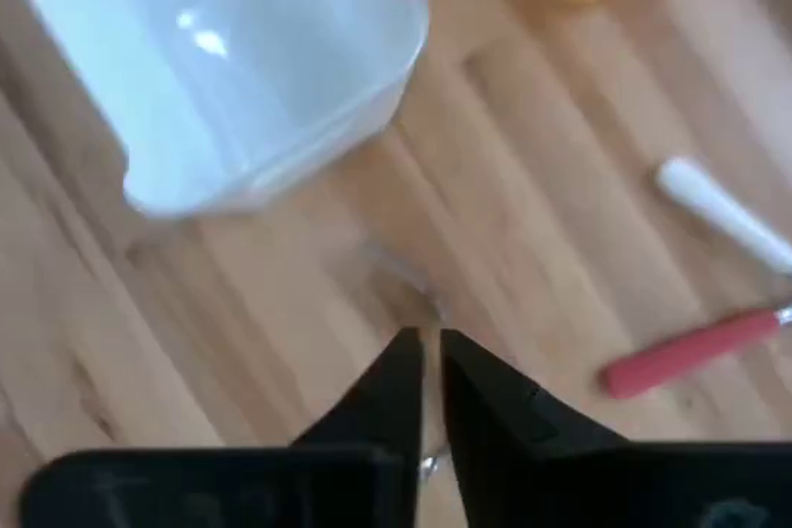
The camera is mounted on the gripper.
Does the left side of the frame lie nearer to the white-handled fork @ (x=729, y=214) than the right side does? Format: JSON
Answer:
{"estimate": "no"}
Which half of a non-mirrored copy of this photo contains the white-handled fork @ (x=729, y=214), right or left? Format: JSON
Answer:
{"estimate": "right"}
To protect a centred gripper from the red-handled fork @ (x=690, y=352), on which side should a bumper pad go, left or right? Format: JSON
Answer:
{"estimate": "right"}
